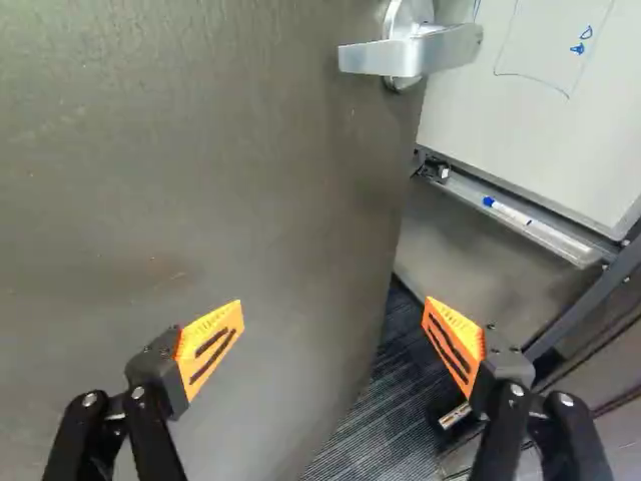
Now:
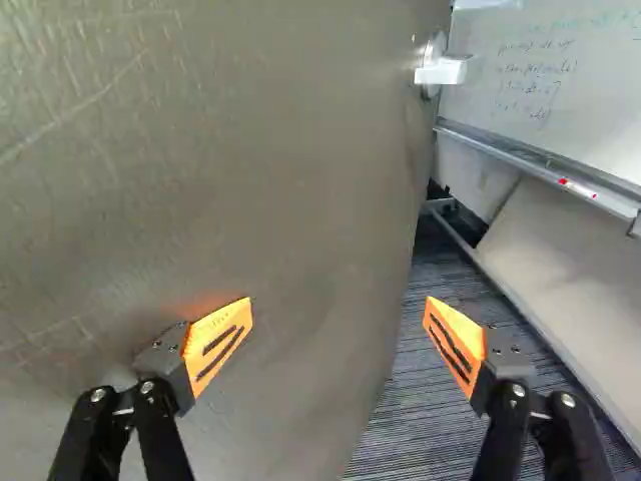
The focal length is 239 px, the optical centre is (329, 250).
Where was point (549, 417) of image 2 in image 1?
on the gripper
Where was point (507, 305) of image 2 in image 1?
hidden
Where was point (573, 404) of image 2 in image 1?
on the gripper
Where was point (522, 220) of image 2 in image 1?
hidden
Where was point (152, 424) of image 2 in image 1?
on the gripper
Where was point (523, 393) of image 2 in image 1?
on the gripper
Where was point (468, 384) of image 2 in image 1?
on the gripper
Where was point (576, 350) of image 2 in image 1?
[413, 274]
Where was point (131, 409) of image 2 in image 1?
on the gripper
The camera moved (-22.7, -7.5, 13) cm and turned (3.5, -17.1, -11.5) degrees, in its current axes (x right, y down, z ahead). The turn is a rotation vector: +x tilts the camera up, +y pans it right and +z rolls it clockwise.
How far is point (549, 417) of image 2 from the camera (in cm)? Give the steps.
Same point in image 1: it moves with the camera, so can't triangulate
Depth ≈ 9.7 cm
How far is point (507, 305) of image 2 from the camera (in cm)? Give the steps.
Same point in image 1: hidden, so can't triangulate
Depth ≈ 117.9 cm
